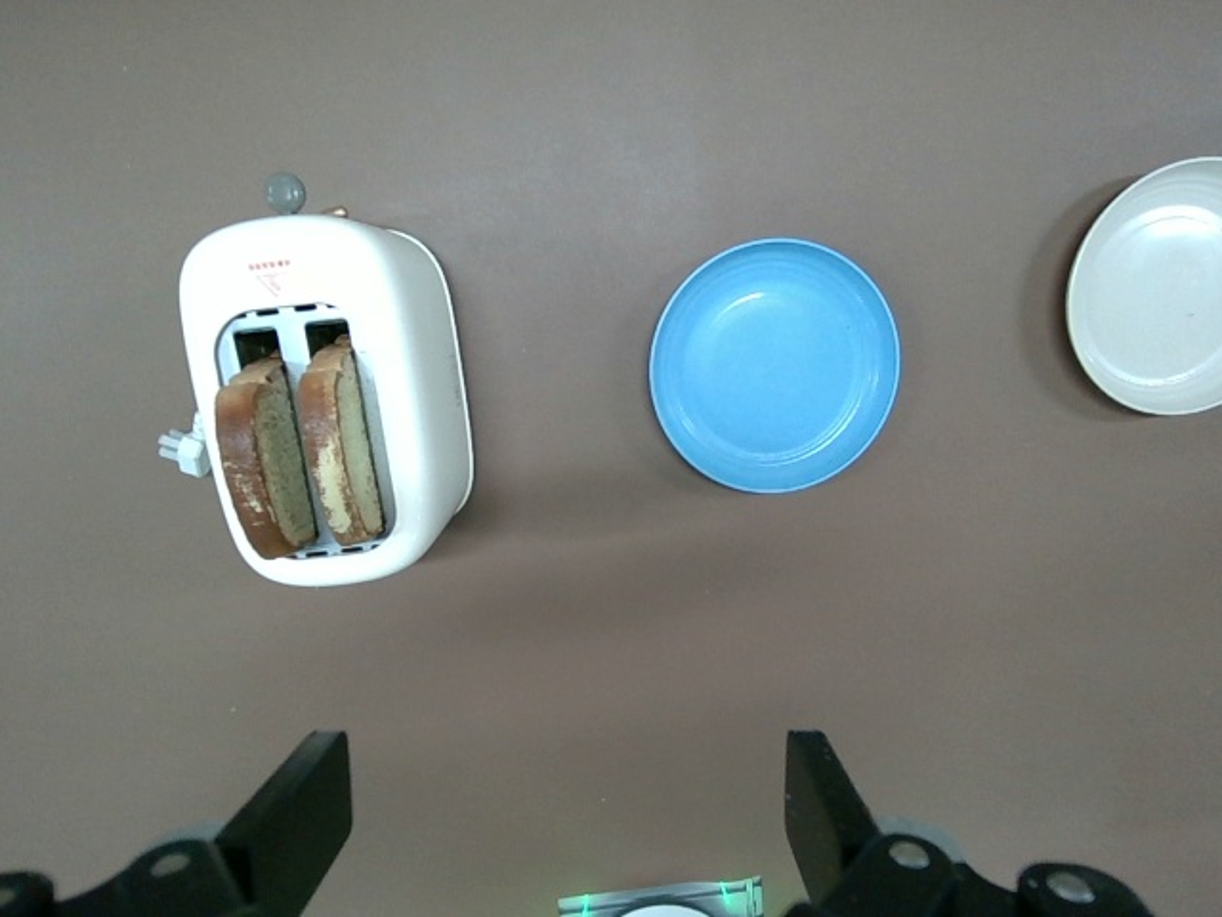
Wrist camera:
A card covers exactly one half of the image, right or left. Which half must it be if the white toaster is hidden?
Left.

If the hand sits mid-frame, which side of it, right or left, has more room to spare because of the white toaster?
Right.

